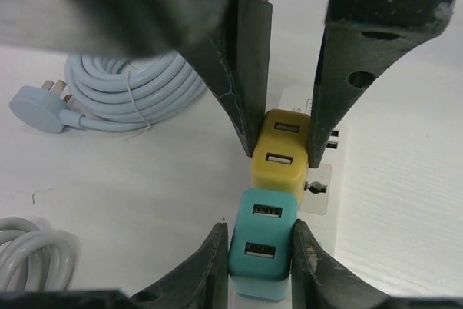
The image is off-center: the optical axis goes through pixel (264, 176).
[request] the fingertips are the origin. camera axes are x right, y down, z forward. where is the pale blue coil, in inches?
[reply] (-3.4, -3.2, 3.0)
